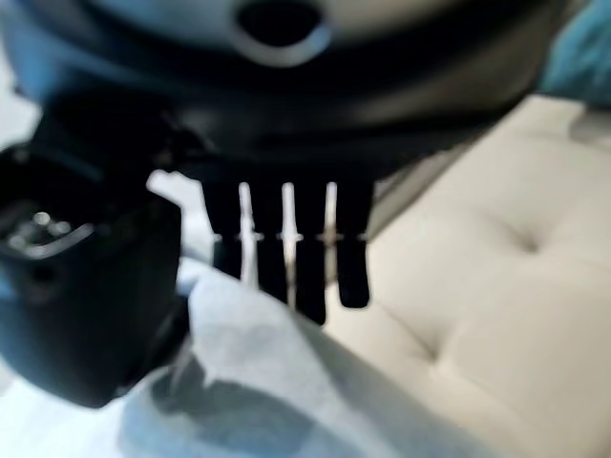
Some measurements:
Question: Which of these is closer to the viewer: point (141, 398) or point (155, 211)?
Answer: Point (155, 211).

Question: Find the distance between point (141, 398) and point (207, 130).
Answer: 88 mm.

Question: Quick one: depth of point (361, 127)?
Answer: 56 mm.

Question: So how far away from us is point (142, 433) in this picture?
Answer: 91 mm.

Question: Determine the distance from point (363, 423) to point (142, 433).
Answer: 69 mm.

